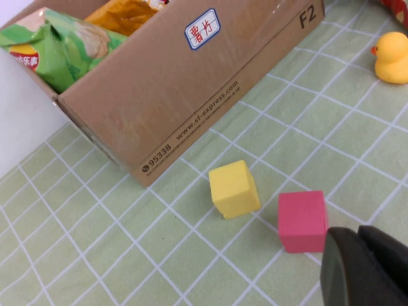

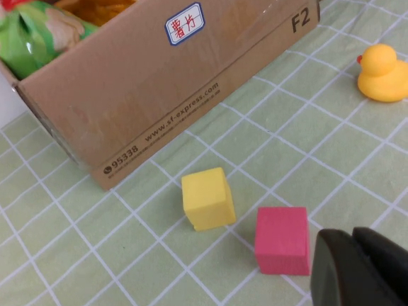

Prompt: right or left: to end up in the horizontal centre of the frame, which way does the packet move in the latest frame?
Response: right

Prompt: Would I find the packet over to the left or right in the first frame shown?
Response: left

